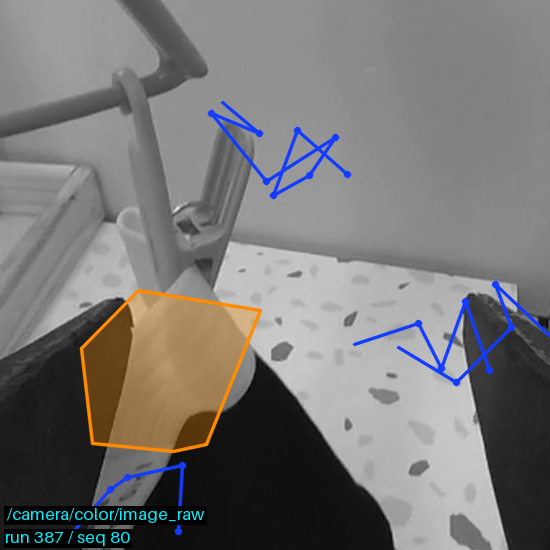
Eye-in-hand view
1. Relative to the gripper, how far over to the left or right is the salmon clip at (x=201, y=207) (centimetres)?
2.6 centimeters to the left
